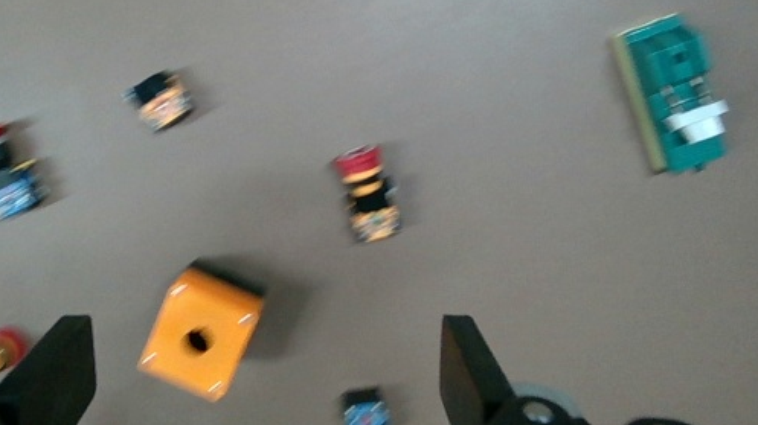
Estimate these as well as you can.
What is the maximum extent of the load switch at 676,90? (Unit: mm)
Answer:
123 mm
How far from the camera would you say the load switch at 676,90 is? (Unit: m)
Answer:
0.455 m
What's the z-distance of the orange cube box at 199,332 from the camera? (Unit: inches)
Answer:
18.9 in
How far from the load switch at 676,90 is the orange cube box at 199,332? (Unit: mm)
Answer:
423 mm
